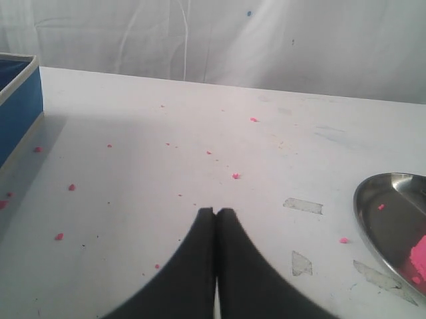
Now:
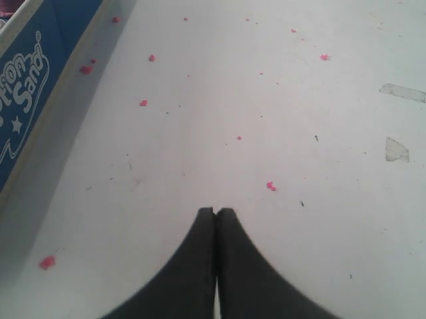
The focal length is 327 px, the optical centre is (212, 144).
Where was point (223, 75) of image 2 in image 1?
[143, 199]
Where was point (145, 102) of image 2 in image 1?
[61, 235]
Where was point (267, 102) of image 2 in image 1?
[185, 224]
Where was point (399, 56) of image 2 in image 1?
[297, 172]
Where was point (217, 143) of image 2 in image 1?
[135, 275]
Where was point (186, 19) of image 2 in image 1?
[109, 146]
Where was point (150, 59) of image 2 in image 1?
[70, 188]
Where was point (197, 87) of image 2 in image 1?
[117, 214]
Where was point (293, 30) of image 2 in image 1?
[208, 152]
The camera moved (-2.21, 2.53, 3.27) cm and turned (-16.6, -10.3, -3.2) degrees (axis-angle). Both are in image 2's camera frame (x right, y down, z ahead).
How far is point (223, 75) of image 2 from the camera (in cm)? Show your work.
Same point in image 1: (143, 199)
Lens distortion: small
With the camera's turn undone = (143, 199) rotated by (16.6, 10.3, 3.2) degrees = (203, 101)
Disparity in y = 101 − 75 = 26 px
Pixels from centre = 101 − 144 = -43 px
Depth = (focal length × move down − pixels from centre × move ahead) ÷ disparity = (327 × 2.53 − (-43) × 3.27) ÷ 26 = (827.31 − (-140.61)) ÷ 26 = 967.92 ÷ 26 = 37.2 cm
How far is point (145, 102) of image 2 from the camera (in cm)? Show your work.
Same point in image 1: (61, 235)
Lens distortion: small
With the camera's turn undone = (61, 235) rotated by (16.6, 10.3, 3.2) degrees = (130, 129)
Disparity in y = 129 − 102 = 27 px
Pixels from centre = 129 − 144 = -15 px
Depth = (focal length × move down − pixels from centre × move ahead) ÷ disparity = (327 × 2.53 − (-15) × 3.27) ÷ 27 = (827.31 − (-49.05)) ÷ 27 = 876.36 ÷ 27 = 32.5 cm
